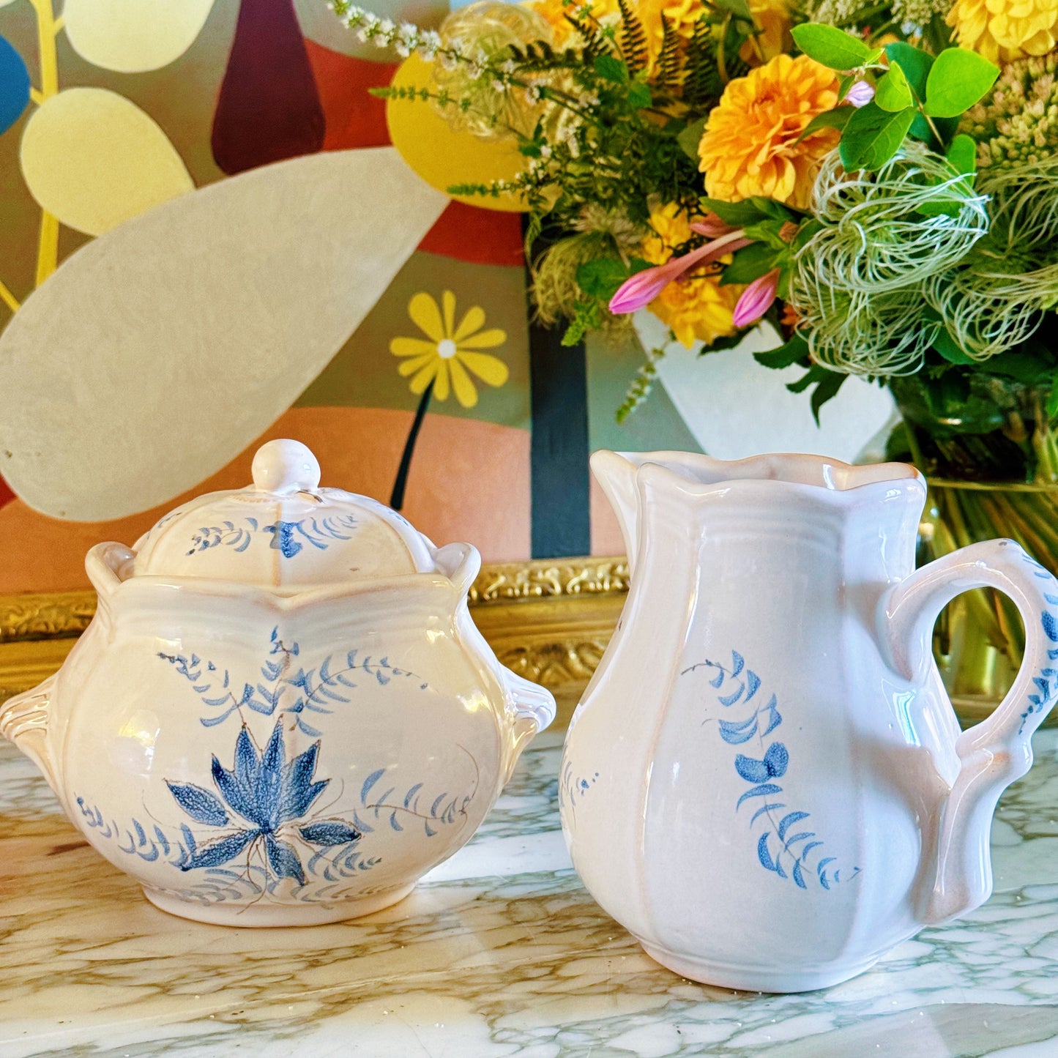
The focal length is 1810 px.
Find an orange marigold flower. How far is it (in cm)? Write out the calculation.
Pixel: (769, 132)
Opposite edges: (724, 200), (816, 62)
Apparent size = √((816 - 724)² + (200 - 62)²) = 166 px
Physical size ≈ 5.3 cm
Distance from the camera = focal length × physical size / apparent size = 1810 × 5.3 / 166 = 57.8 cm
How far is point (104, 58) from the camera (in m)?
0.69
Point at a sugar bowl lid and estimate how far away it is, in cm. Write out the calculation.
Pixel: (282, 531)
Opposite edges: (137, 542), (420, 534)
Apparent size = √((420 - 137)² + (542 - 534)²) = 283 px
Physical size ≈ 8.2 cm
Distance from the camera = focal length × physical size / apparent size = 1810 × 8.2 / 283 = 52.4 cm
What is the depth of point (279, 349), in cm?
73.5
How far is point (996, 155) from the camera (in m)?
0.58
